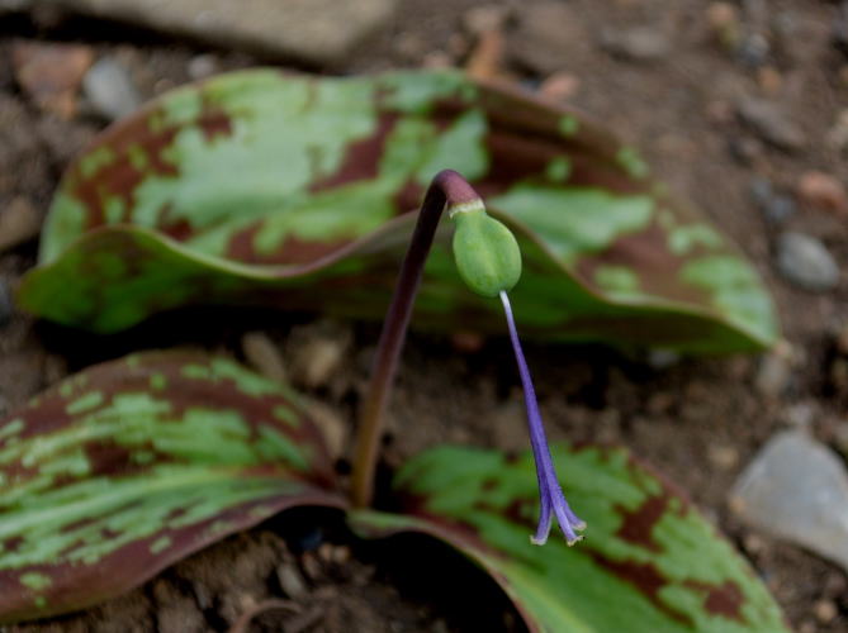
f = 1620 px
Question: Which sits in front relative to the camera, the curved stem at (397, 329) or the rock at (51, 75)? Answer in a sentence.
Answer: The curved stem is the nearer one.

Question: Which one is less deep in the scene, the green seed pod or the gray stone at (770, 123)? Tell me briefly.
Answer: Looks like the green seed pod.

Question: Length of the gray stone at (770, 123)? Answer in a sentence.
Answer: I make the gray stone at (770, 123) about 1.3 cm.

